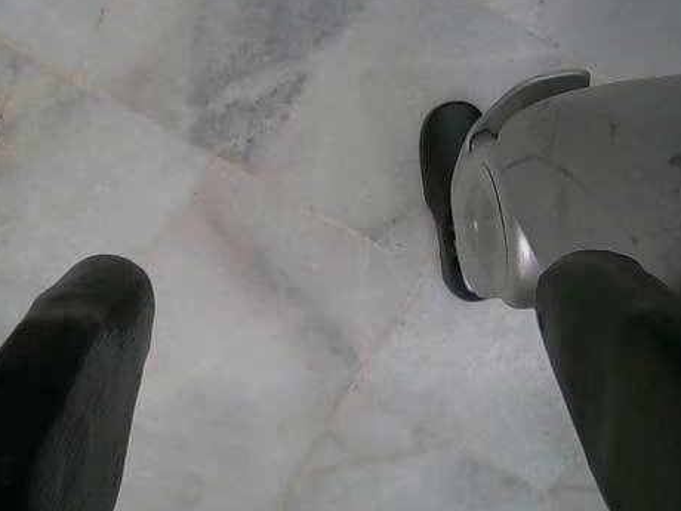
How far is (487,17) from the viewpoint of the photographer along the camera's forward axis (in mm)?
556

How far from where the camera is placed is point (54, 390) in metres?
0.063

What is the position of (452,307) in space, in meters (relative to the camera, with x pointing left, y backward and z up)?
(-0.111, -0.600, -0.052)

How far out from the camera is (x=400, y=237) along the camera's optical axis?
1.967ft

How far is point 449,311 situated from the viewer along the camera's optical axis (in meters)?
0.601

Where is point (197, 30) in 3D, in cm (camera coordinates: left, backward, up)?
(14.0, -57.6, 22.0)

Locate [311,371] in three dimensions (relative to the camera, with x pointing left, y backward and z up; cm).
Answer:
(3.0, -61.8, -12.0)

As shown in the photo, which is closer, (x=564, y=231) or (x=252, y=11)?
(x=564, y=231)

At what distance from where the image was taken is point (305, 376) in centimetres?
62.2

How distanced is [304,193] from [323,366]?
0.179m

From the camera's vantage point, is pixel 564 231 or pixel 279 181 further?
pixel 279 181

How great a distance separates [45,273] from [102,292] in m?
0.614

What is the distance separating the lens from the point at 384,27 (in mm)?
565

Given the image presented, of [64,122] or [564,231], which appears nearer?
[564,231]

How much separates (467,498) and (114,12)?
61.3cm

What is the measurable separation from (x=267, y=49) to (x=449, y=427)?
0.419 m

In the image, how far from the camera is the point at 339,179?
1.945ft

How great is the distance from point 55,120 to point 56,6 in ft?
0.370

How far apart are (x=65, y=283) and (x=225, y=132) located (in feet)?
1.728

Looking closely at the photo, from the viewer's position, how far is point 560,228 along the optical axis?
0.623 ft

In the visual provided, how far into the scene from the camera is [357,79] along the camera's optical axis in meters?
0.574
